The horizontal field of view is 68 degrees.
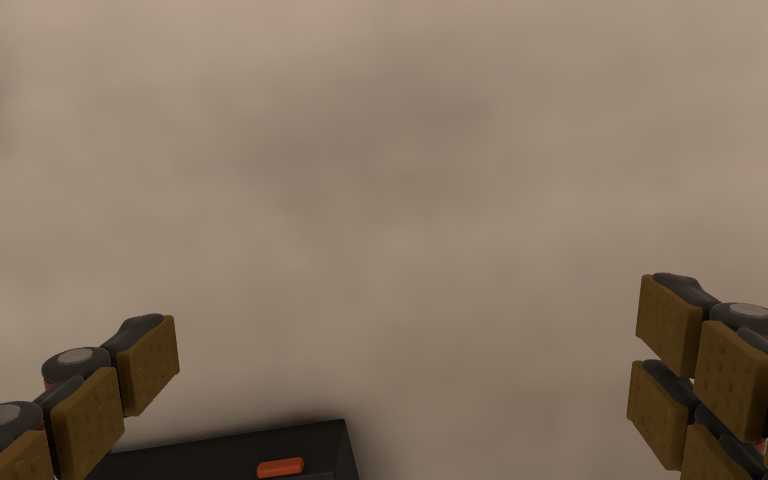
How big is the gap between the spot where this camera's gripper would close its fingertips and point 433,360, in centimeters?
17.2

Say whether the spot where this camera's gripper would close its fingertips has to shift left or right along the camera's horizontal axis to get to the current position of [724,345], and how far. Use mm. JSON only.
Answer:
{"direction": "right", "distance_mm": 65}

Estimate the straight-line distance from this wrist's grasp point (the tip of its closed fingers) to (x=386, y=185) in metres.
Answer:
0.152

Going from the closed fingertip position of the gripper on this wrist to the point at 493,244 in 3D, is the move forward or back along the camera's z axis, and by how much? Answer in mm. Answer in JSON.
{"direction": "forward", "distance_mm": 146}

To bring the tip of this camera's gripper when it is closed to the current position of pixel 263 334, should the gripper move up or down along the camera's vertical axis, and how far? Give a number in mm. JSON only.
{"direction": "down", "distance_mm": 25}

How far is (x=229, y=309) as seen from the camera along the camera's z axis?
1.081 ft

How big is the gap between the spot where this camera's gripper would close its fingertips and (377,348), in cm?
16.9

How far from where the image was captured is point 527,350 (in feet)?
1.075

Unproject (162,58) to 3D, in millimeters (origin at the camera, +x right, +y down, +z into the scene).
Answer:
(-115, -94, 294)

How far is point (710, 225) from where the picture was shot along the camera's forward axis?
0.304m

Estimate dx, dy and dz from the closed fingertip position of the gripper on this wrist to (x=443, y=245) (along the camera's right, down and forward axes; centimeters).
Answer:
(2.8, -2.7, 14.7)

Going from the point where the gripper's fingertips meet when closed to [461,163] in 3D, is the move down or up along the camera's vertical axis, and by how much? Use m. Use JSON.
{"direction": "up", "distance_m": 0.071}

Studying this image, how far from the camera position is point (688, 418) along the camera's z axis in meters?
0.139

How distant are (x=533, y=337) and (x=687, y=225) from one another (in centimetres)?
10.2

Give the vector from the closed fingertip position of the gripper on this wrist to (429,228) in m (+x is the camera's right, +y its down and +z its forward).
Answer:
(0.020, -0.037, 0.145)

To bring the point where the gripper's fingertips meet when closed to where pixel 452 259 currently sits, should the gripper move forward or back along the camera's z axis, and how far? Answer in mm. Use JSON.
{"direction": "forward", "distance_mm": 149}

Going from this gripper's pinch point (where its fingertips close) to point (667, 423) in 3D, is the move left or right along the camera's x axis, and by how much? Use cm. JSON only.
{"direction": "right", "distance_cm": 6.6}

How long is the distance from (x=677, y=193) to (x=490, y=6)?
13.8cm

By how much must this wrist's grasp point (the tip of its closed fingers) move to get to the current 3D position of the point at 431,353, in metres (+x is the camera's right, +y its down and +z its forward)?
(0.023, 0.036, 0.165)

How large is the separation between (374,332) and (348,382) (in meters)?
0.036
